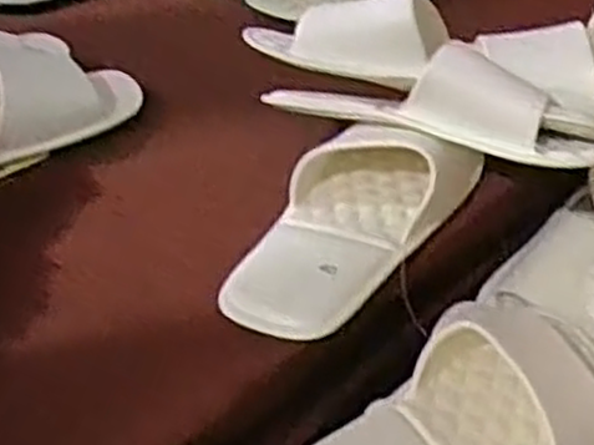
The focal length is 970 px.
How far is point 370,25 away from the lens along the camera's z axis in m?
0.587

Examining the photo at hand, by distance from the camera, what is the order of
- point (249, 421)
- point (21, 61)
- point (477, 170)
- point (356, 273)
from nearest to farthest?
point (249, 421) → point (356, 273) → point (477, 170) → point (21, 61)

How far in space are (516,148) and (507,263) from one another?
0.366 ft

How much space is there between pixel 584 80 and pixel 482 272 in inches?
6.14

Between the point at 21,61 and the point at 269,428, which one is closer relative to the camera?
the point at 269,428

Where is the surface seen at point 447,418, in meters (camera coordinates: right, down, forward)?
(0.079, 0.102, 0.512)

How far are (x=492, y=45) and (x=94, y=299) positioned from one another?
34.2cm

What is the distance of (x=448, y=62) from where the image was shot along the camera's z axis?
0.580m

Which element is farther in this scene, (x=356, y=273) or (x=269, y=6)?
(x=269, y=6)

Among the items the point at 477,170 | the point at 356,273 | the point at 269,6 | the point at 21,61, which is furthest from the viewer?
the point at 269,6

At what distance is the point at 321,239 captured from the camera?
575 millimetres

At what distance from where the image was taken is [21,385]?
1.716ft

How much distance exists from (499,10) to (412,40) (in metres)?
0.375

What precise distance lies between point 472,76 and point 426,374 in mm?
181

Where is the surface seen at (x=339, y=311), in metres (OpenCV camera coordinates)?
(0.023, 0.048, 0.529)

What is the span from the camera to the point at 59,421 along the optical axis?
0.521 metres

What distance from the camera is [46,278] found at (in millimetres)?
572

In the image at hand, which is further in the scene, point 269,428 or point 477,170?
point 477,170

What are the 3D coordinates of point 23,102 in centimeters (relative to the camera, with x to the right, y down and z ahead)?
(-19.4, -8.5, 68.1)

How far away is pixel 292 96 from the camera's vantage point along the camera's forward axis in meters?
0.659

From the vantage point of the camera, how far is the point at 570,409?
0.524m

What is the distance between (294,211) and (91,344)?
0.149 m

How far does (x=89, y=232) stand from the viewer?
618mm
